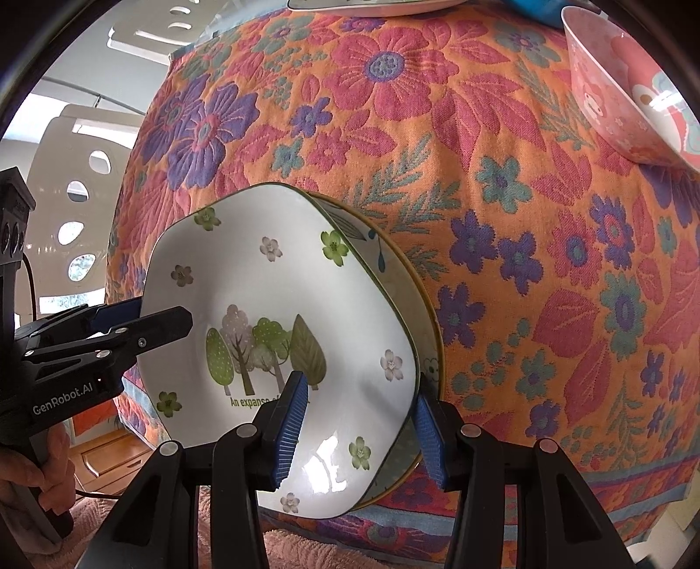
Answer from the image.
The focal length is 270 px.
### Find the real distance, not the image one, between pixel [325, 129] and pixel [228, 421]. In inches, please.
8

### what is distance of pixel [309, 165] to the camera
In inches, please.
6

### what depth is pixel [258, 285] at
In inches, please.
6

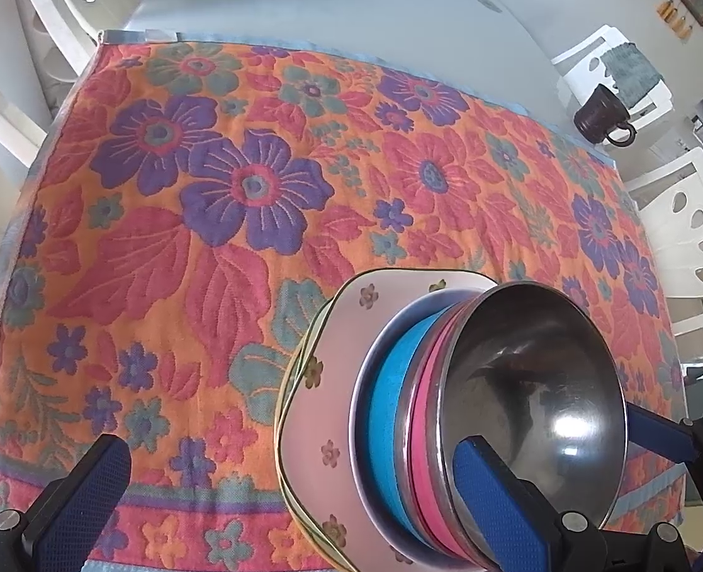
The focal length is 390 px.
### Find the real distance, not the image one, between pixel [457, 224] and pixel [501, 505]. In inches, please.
11

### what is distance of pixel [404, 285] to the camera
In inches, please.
9

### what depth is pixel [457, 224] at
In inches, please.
13

